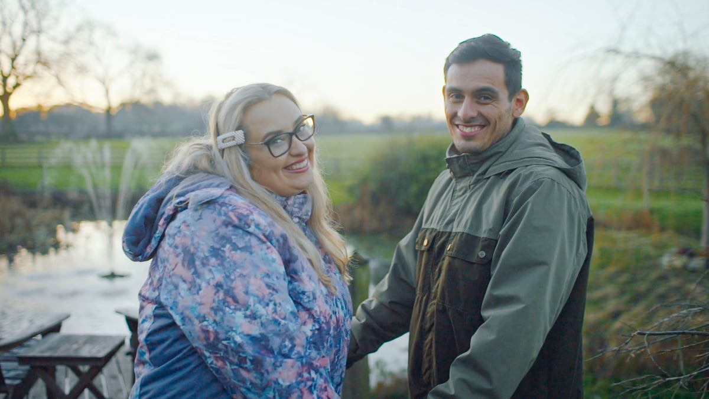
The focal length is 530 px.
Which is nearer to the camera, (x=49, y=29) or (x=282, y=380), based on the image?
(x=282, y=380)

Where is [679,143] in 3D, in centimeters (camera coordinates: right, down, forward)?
(360, -62, 590)

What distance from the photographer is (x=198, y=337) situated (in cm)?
155

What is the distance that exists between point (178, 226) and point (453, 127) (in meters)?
1.32

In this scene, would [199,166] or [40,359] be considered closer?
[199,166]

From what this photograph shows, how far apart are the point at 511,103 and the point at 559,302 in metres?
0.89

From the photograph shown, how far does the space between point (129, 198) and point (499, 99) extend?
48.9 feet

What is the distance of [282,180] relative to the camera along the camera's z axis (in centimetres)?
202

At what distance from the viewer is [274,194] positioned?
6.61 ft

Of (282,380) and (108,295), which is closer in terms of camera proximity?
(282,380)

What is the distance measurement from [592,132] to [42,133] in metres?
15.6

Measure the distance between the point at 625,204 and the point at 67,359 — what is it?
8045 millimetres

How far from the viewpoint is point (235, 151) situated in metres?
1.92

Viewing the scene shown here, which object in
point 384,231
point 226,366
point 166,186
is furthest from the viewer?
point 384,231

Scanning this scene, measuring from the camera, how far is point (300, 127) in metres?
2.03

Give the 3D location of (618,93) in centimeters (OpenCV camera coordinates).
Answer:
(298, -120, 600)

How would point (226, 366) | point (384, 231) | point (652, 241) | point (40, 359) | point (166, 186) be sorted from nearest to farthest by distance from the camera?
point (226, 366)
point (166, 186)
point (40, 359)
point (652, 241)
point (384, 231)

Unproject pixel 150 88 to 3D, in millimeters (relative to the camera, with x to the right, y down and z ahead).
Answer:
(-7735, -4209, 20156)

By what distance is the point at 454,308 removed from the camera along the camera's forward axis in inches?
82.5

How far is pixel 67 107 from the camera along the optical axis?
16047mm

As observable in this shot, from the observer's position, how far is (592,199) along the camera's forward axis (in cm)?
905

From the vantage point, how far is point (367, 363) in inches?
129

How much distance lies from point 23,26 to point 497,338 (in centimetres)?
1448
